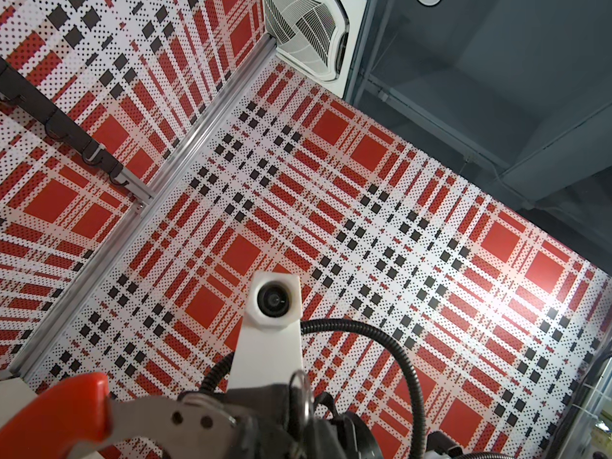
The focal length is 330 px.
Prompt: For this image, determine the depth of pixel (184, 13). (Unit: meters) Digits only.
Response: 0.588

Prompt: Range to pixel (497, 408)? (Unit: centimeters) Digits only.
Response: 71.8

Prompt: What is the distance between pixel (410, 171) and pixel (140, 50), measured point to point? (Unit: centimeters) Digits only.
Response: 61.4

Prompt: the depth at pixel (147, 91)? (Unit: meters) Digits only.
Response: 0.607

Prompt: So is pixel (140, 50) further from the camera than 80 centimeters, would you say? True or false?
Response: false

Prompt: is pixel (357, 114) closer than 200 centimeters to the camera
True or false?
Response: true

